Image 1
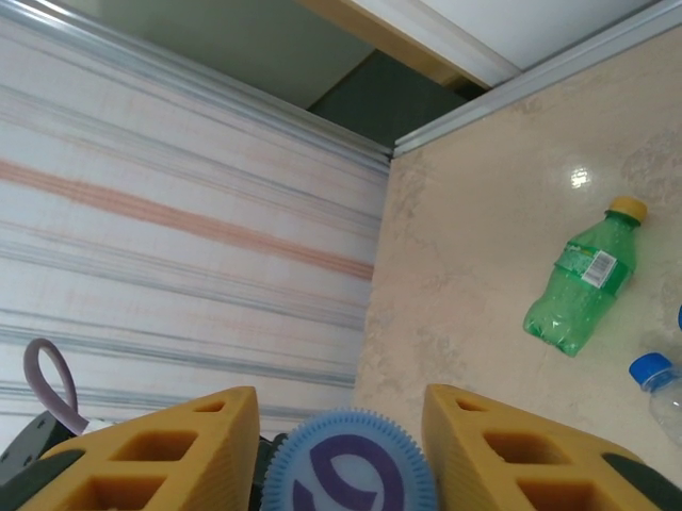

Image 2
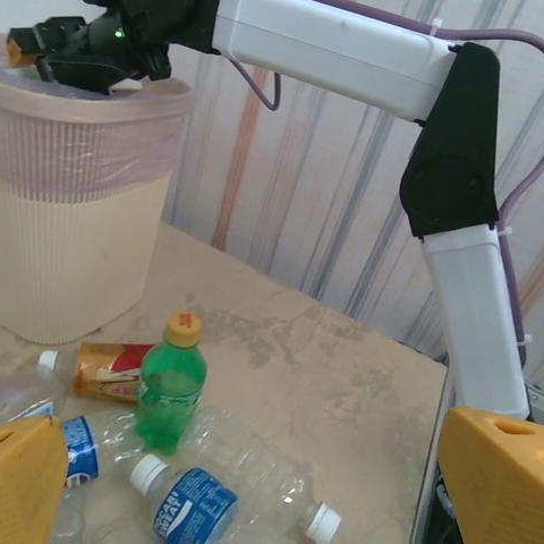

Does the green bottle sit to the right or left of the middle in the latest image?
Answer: Left.
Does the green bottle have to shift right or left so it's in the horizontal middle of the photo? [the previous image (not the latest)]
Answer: Left.
